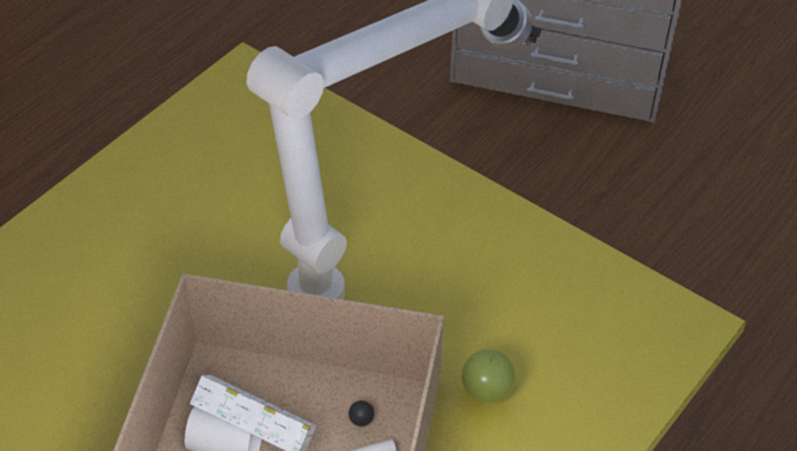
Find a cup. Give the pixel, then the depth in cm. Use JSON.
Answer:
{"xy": [216, 434], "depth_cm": 196.2}

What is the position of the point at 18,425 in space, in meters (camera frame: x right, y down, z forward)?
(-0.579, 0.304, 2.062)

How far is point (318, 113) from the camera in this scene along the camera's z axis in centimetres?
252.1

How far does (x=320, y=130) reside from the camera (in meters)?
2.49

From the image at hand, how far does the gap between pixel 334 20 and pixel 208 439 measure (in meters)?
2.10

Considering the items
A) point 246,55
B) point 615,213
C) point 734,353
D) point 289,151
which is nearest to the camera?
point 289,151

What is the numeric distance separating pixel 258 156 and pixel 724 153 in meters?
1.55

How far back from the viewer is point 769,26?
3.87 m

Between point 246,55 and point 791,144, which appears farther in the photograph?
point 791,144

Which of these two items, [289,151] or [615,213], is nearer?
[289,151]

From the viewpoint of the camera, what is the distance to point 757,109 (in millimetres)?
3641

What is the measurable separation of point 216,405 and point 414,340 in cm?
31.8

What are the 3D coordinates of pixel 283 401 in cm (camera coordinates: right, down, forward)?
(-17.8, 27.2, 209.3)

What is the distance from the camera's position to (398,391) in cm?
210.8

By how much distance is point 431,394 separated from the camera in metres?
2.00

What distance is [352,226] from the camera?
2.34 m

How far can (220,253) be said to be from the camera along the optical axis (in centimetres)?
229.3

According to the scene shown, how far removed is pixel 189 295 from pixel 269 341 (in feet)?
0.48

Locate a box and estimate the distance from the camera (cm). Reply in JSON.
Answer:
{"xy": [252, 414], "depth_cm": 191.7}
